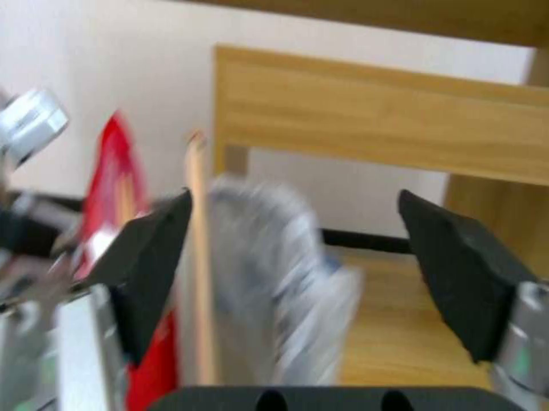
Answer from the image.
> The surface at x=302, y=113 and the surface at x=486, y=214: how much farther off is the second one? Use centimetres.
How much farther the surface at x=486, y=214 is than the surface at x=302, y=113 from the camera: 26.6 cm.
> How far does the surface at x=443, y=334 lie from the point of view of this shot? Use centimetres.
The estimated depth of the surface at x=443, y=334 from the camera is 57.9 cm.
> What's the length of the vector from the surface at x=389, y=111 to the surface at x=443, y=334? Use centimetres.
The surface at x=389, y=111 and the surface at x=443, y=334 are 44.5 cm apart.
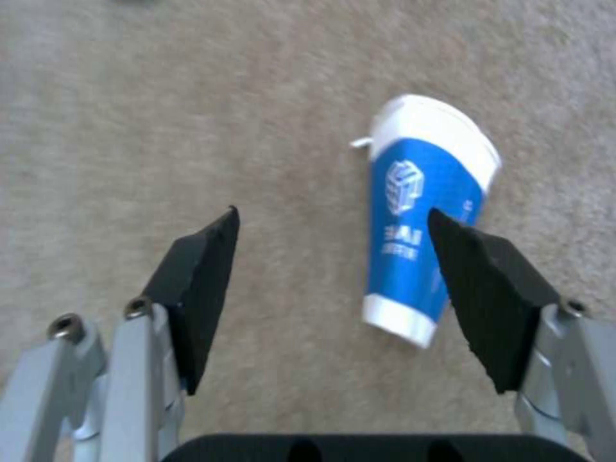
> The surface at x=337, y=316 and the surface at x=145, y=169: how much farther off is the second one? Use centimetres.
How much farther the surface at x=145, y=169 is than the surface at x=337, y=316 from the camera: 4.3 cm.
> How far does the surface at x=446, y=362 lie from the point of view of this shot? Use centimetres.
The estimated depth of the surface at x=446, y=362 from the camera is 24.0 cm.
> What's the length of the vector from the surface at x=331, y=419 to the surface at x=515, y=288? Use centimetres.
The surface at x=331, y=419 and the surface at x=515, y=288 are 19.1 cm apart.
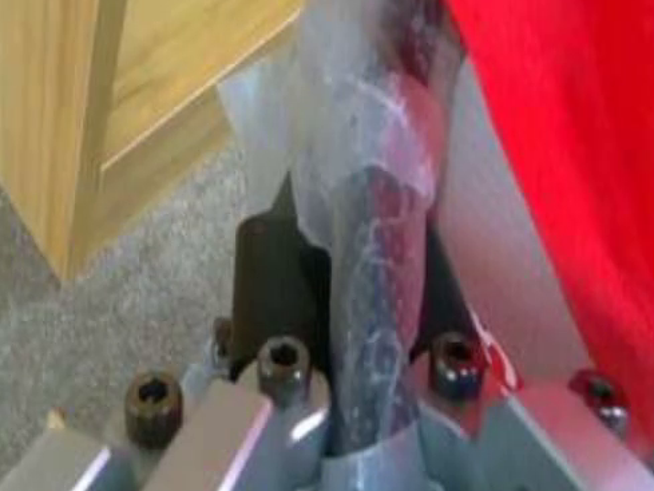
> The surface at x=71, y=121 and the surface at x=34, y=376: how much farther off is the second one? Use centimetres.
How much farther the surface at x=34, y=376 is than the surface at x=71, y=121 from the camera: 7.7 cm.
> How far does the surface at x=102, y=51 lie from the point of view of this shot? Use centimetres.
The estimated depth of the surface at x=102, y=51 from the camera is 25.2 cm.
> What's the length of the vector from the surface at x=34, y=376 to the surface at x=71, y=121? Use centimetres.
The surface at x=34, y=376 and the surface at x=71, y=121 are 13.6 cm apart.
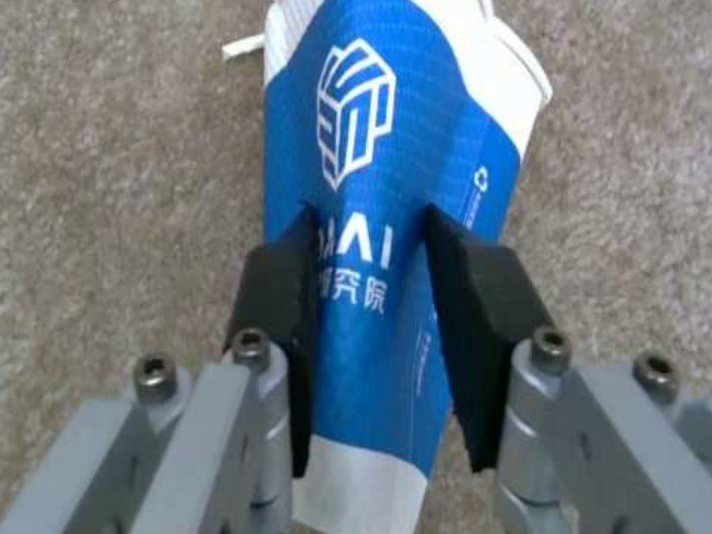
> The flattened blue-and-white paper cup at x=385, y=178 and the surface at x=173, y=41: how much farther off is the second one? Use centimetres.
How much farther the surface at x=173, y=41 is than the flattened blue-and-white paper cup at x=385, y=178 from the camera: 4.7 cm.
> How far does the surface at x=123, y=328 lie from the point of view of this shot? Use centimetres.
The estimated depth of the surface at x=123, y=328 from the camera is 15.6 cm.
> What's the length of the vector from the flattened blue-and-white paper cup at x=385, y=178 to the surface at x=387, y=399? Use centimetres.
The flattened blue-and-white paper cup at x=385, y=178 and the surface at x=387, y=399 are 4.3 cm apart.
